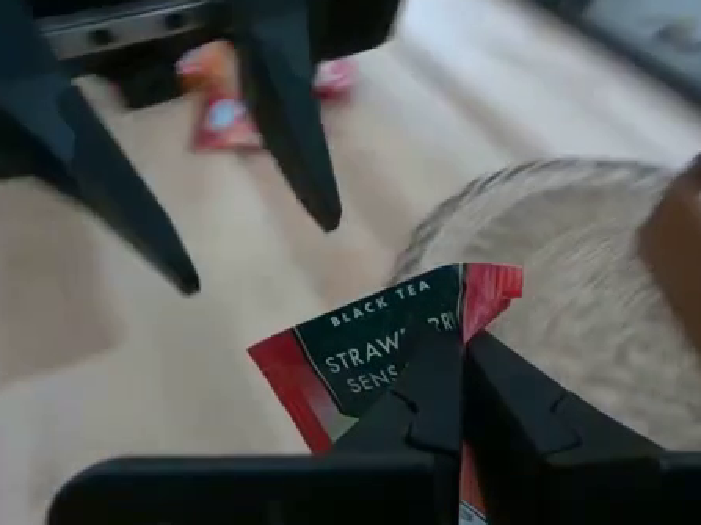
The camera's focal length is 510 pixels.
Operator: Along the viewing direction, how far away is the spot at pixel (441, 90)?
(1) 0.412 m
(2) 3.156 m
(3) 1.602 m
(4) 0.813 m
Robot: (1)
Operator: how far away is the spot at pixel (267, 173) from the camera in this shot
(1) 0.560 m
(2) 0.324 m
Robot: (2)
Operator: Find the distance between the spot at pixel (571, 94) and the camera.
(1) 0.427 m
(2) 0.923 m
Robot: (1)
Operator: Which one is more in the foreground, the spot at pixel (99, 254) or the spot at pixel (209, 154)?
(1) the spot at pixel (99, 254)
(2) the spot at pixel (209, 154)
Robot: (1)
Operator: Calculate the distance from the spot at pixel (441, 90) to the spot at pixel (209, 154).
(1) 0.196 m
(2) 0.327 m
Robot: (1)
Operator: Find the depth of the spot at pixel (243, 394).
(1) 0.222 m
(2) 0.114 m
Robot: (1)
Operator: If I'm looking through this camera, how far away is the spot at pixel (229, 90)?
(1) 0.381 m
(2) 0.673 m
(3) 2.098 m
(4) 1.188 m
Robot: (1)
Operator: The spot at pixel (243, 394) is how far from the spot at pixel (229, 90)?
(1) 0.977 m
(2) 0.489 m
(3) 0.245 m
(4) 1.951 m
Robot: (3)
